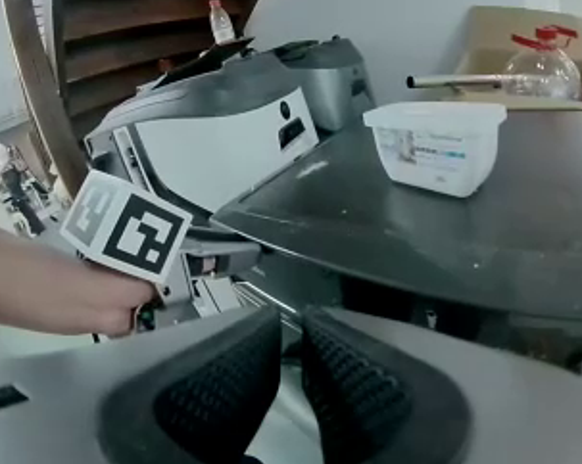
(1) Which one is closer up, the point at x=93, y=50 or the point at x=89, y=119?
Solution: The point at x=93, y=50 sits closer.
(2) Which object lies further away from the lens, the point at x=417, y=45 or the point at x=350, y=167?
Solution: The point at x=417, y=45 is the farther one.
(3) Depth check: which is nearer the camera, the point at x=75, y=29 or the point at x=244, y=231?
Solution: It looks like the point at x=244, y=231 is nearer.
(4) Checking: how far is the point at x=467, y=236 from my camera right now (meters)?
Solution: It's 0.259 metres away.
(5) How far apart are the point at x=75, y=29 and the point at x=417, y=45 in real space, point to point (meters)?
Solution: About 1.672 metres apart.
